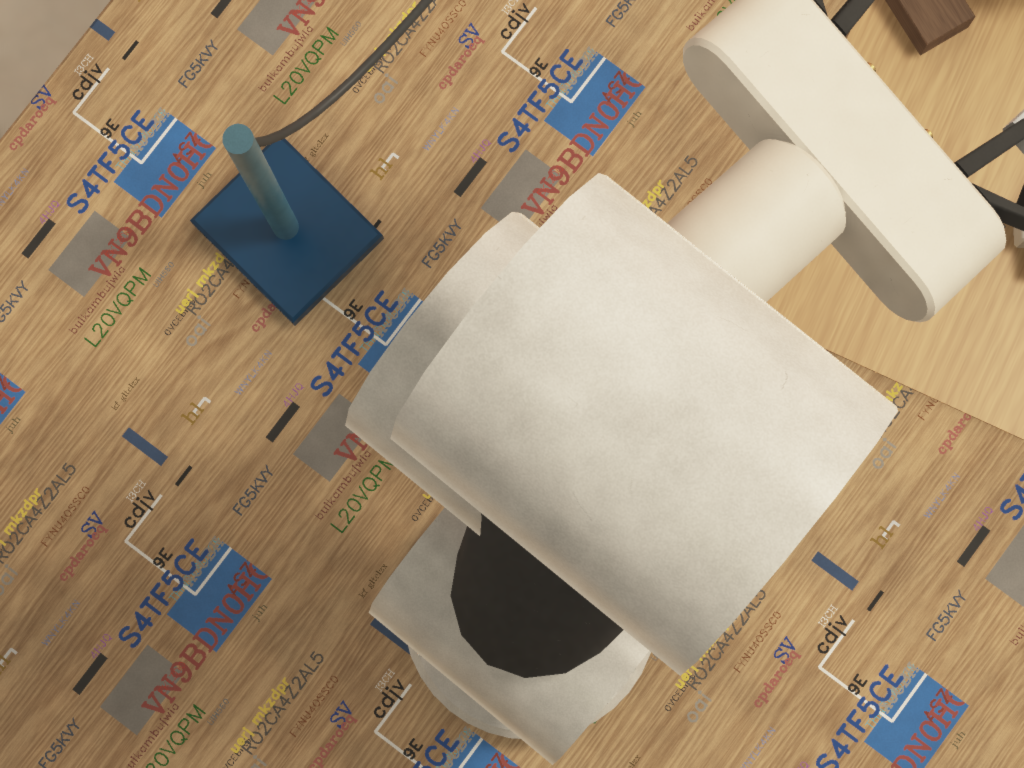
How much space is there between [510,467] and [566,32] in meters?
0.658

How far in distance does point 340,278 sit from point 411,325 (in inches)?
17.81

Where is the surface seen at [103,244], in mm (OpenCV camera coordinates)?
(-225, -77, 1234)

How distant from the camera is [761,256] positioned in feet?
2.724

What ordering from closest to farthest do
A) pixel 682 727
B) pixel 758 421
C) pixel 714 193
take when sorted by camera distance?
pixel 758 421 < pixel 714 193 < pixel 682 727

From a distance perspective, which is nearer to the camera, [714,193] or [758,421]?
[758,421]

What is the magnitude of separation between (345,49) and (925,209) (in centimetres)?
48.0

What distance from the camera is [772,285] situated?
0.839m

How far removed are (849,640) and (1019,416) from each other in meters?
0.153

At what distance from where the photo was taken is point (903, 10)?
1.226 meters

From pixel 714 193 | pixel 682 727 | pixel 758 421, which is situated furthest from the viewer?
pixel 682 727

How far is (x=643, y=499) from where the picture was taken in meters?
0.615

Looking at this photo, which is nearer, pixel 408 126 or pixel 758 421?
pixel 758 421

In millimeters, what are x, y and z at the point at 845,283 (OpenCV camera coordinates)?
(183, -55, 1226)

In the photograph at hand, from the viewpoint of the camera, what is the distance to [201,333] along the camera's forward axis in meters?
1.227

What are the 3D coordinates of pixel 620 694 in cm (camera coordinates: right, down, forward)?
(5.7, 16.2, 116.7)

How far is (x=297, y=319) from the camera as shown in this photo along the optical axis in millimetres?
1217

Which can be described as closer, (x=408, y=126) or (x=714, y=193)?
(x=714, y=193)

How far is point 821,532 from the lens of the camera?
3.972ft

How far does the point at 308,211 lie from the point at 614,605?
2.019ft

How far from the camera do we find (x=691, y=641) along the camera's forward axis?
62.8 cm

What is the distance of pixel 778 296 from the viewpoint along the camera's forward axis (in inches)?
48.26

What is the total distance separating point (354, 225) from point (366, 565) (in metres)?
0.185
